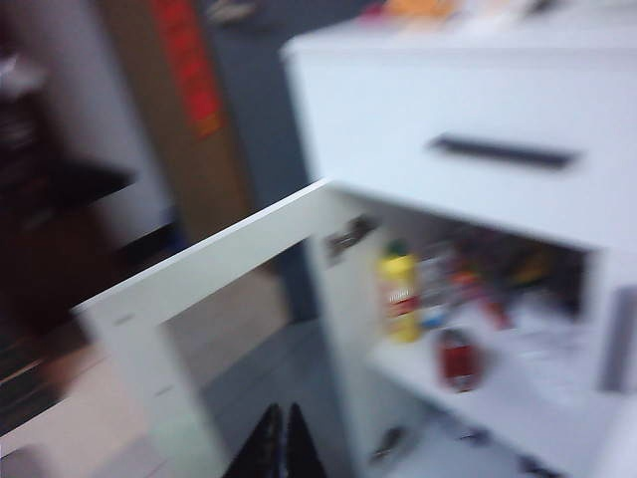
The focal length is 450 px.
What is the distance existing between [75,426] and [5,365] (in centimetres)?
30.4

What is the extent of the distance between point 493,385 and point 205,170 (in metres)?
1.579

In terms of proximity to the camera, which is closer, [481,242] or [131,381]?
[131,381]

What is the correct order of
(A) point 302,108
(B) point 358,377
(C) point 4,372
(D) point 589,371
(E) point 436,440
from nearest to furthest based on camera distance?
(D) point 589,371, (A) point 302,108, (B) point 358,377, (E) point 436,440, (C) point 4,372

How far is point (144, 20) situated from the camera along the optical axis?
1652 millimetres

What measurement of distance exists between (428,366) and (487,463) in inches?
17.05

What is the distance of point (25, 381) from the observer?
5.109 ft

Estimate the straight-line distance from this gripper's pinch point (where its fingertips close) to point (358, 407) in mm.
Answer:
898

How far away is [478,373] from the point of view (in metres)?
0.844

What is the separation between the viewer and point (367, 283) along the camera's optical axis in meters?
0.835

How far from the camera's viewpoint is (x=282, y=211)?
640 mm

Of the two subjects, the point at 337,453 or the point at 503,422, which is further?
the point at 337,453

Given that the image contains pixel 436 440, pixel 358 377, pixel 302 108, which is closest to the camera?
pixel 302 108

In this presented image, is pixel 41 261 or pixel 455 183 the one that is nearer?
pixel 455 183

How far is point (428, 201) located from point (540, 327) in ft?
1.661

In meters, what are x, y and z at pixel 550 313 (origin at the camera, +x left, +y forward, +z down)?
(-0.470, 0.942, 0.157)

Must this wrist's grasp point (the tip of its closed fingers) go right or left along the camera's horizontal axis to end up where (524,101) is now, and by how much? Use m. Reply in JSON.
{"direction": "right", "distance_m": 0.199}

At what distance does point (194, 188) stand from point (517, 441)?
65.11 inches

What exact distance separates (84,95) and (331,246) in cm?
170.7

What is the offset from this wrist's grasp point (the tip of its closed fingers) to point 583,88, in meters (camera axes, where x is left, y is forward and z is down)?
(-0.233, 0.296, -0.166)

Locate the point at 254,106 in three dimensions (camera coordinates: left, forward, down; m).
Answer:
(0.208, 1.345, -0.390)

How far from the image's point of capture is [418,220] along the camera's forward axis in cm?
89.8

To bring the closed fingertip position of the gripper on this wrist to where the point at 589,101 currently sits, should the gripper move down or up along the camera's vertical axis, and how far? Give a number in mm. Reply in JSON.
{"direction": "up", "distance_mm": 155}

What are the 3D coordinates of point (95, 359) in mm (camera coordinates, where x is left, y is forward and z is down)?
(916, 1818, 489)

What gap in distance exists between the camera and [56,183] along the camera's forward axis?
0.356 metres

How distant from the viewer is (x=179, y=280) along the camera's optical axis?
0.556m

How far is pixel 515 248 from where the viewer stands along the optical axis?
1030mm
